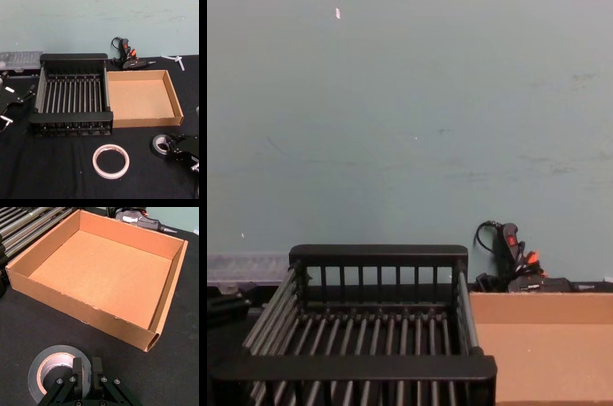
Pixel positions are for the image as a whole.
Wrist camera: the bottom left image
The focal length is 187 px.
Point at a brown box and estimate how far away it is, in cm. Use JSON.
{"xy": [70, 301], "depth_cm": 21.8}
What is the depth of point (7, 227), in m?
0.227
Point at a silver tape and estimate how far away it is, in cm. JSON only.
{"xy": [48, 367], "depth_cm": 19.4}
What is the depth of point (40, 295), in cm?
24.1
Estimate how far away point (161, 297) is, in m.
0.259
